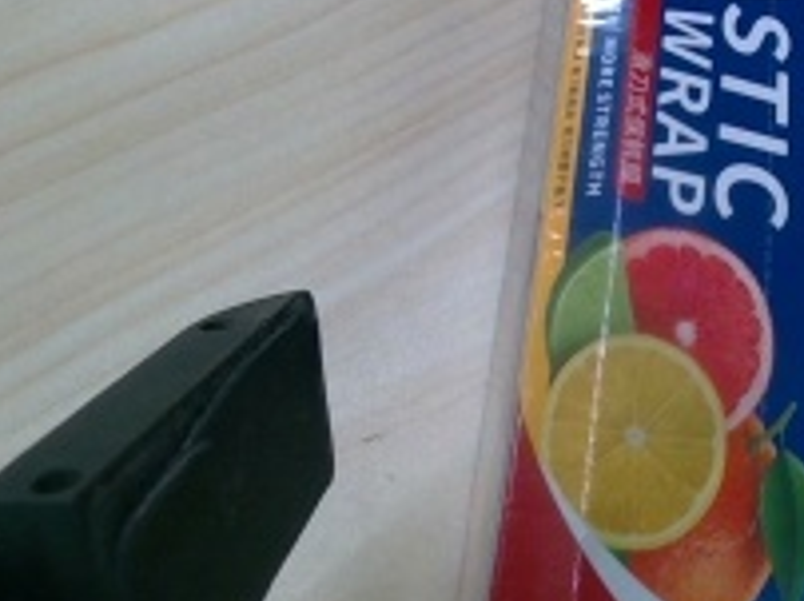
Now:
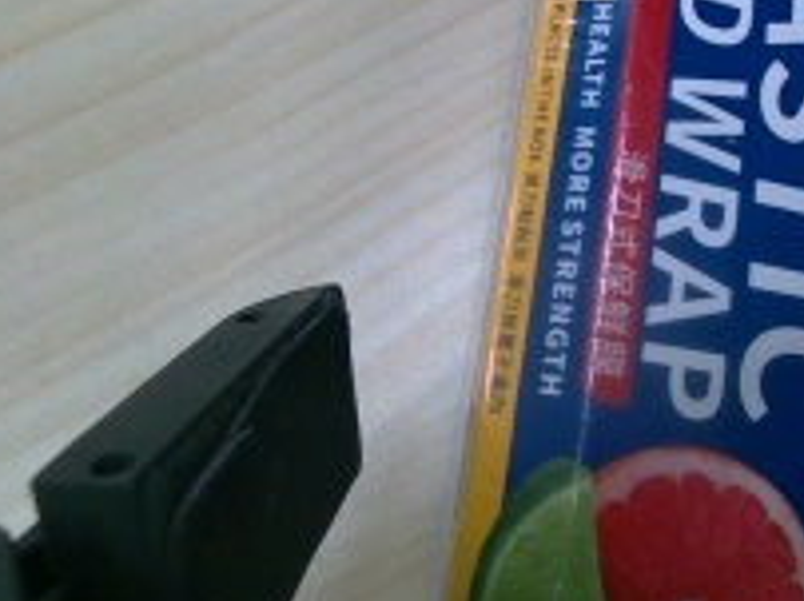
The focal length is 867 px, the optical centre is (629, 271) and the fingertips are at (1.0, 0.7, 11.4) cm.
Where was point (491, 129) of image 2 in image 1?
[522, 82]
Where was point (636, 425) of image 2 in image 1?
[650, 213]
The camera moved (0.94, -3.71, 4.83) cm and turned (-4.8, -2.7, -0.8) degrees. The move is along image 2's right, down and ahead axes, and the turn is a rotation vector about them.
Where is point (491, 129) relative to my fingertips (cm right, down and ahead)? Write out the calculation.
Same point in image 1: (522, 82)
Lens distortion: small
Without the rotation = (522, 82) rotated by (4.8, 2.7, 0.8) degrees = (565, 4)
Parallax in y = 4 - 129 = -125 px
Pixels from centre = 4 - 271 = -267 px
Depth = (focal length * move down - pixels from centre * move ahead) / parallax = (867 * (-3.71) - (-267) * 4.83) / (-125) = (-3216.57 - (-1289.61)) / (-125) = -1926.96 / (-125) = 15.4 cm
Right of the camera = (x - centre x) * depth / focal length = (491 - 629) * 15.4 / 867 = -2.5 cm
Down from the camera = (y - centre y) * depth / focal length = (129 - 271) * 15.4 / 867 = -2.5 cm
Offset = (right, down, depth) - fingertips = (-2.5, -2.5, 15.4) - (1.0, 0.7, 11.4) = (-3.5, -3.2, 4.0) cm
Between the fingers? no
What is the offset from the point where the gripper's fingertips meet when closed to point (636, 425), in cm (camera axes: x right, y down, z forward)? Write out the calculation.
Same point in image 1: (650, 213)
Lens distortion: small
Without the rotation = (650, 213) rotated by (4.8, 2.7, 0.8) degrees = (693, 140)
Parallax in y = 140 - 425 = -285 px
Pixels from centre = 140 - 271 = -131 px
Depth = (focal length * move down - pixels from centre * move ahead) / parallax = (867 * (-3.71) - (-131) * 4.83) / (-285) = (-3216.57 - (-632.73)) / (-285) = -2583.84 / (-285) = 9.1 cm
Right of the camera = (x - centre x) * depth / focal length = (636 - 629) * 9.1 / 867 = 0.1 cm
Down from the camera = (y - centre y) * depth / focal length = (425 - 271) * 9.1 / 867 = 1.6 cm
Offset = (right, down, depth) - fingertips = (0.1, 1.6, 9.1) - (1.0, 0.7, 11.4) = (-0.9, 0.9, -2.3) cm
Between the fingers? yes
